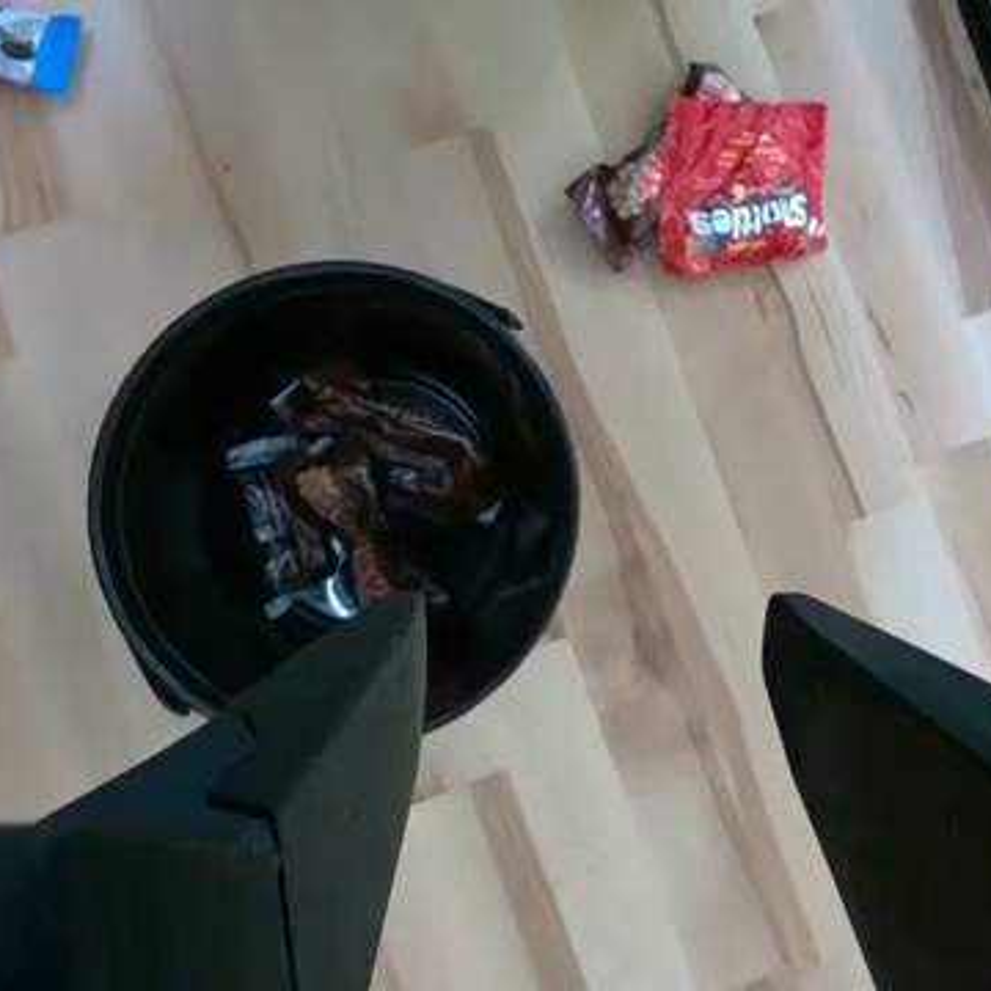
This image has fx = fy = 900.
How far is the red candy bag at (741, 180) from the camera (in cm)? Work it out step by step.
True span ≈ 6.7 cm
Edges: (741, 103), (741, 262)
Span in the image = 262 - 103 = 159 px
Distance = focal length * true span / span in the image = 900 * 6.7 / 159 = 37.9 cm
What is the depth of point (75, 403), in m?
0.37
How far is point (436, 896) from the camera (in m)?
0.38
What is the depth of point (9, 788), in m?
0.36
